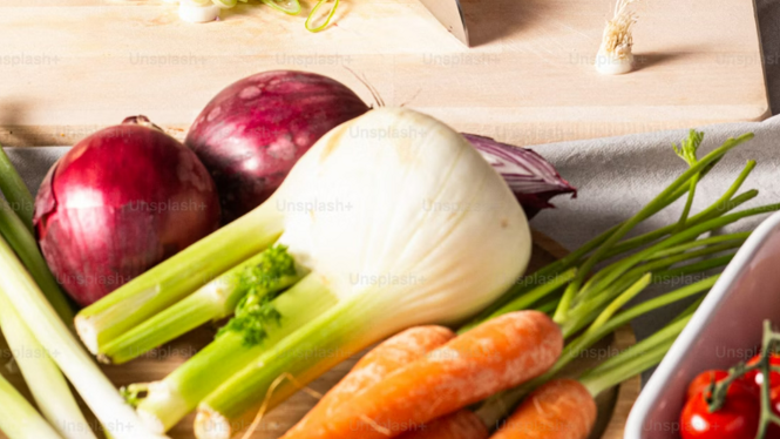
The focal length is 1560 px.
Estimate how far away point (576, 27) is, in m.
0.862
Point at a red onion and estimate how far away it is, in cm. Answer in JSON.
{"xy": [121, 207], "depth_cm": 66.3}
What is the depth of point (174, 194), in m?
0.670
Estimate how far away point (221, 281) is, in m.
0.653
